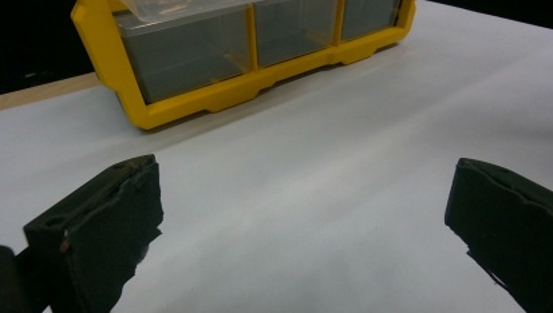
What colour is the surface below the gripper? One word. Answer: White
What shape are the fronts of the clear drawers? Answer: The drawer fronts are roughly rectangular.
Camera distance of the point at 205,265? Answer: Roughly 7.1 inches
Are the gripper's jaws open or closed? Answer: The gripper's jaws are open.
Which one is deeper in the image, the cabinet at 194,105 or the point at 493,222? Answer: The cabinet at 194,105
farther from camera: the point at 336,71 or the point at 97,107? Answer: The point at 336,71
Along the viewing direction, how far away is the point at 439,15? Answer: Roughly 20.7 inches
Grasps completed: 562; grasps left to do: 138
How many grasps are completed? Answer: 562 grasps
